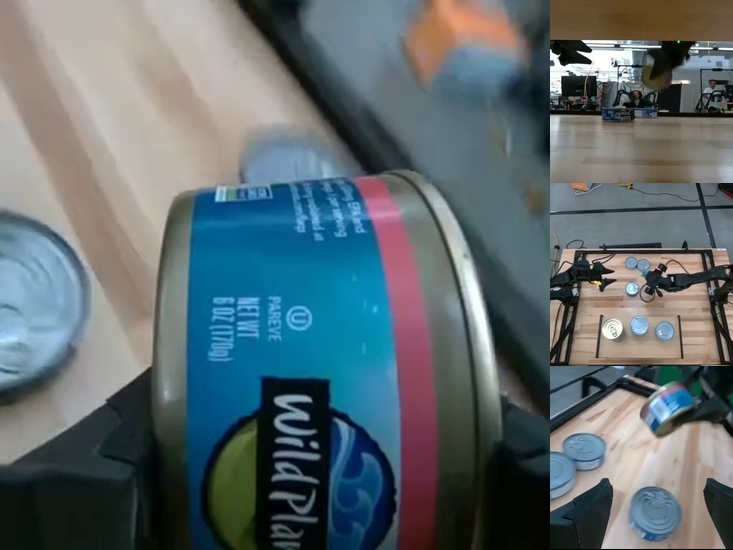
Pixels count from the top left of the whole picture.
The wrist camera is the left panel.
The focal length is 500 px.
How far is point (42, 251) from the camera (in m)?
0.225
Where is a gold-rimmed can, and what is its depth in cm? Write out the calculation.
Location: (322, 375)
Endpoints: (153, 360), (495, 360)
Size in the image = 495 - 153 = 342 px
True size ~ 4.7 cm
Distance = focal length * true size / size in the image = 500 * 4.7 / 342 = 6.9 cm
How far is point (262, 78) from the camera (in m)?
0.410
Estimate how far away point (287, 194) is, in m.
0.087
